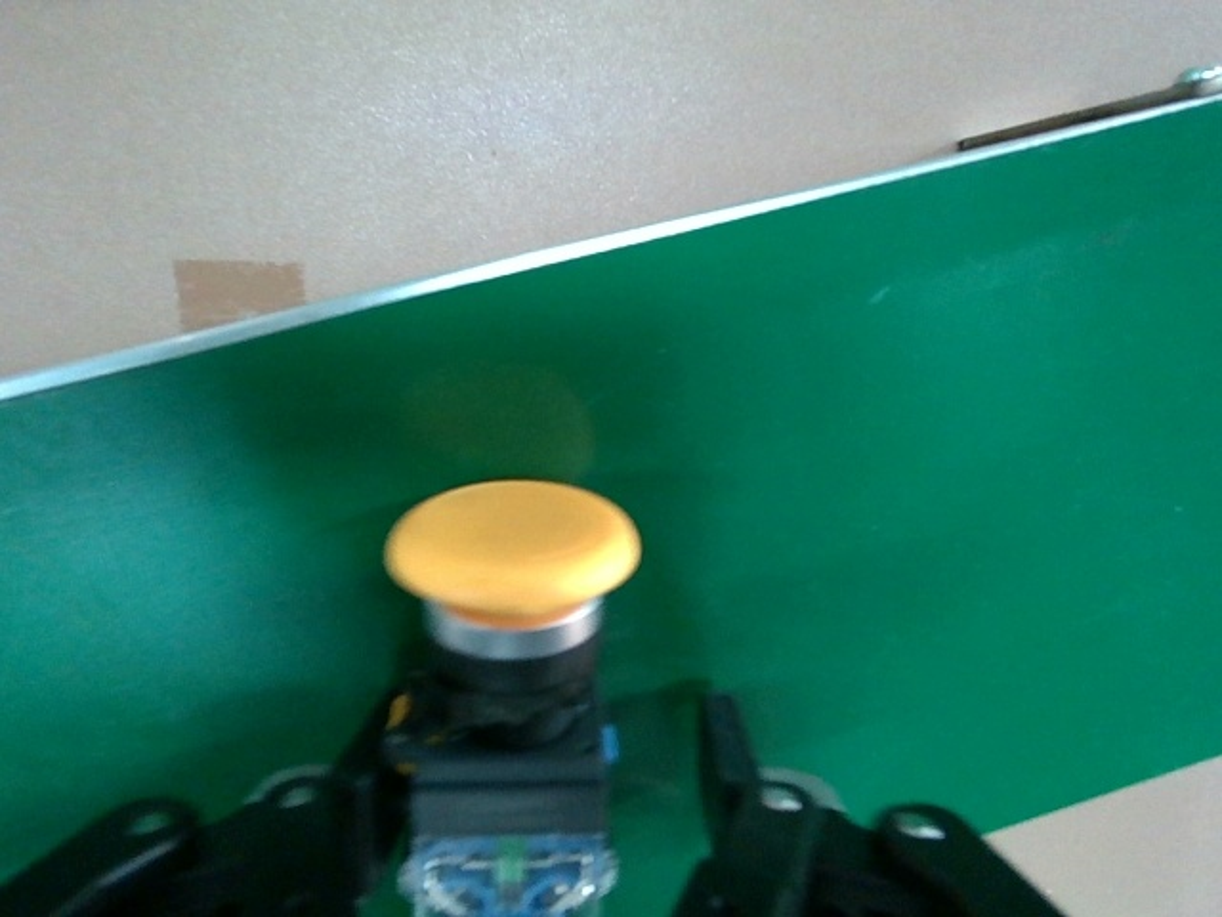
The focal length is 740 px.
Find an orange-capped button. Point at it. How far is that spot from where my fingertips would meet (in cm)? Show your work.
Where the fingertips would meet: at (567, 730), depth: about 16.4 cm
Orange-capped button: at (506, 553), depth: about 11.1 cm
Ahead = object depth - fingertip depth = 11.1 - 16.4 = -5.3 cm
Right of the fingertips: about -0.5 cm
Down from the fingertips: about -4.6 cm
Total distance = sqrt(ahead^2 + right^2 + down^2) = sqrt((-5.3)^2 + (-0.5)^2 + (-4.6)^2) = 7.0 cm
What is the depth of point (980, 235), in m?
0.132
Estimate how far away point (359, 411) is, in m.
0.123
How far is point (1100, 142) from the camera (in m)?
0.131
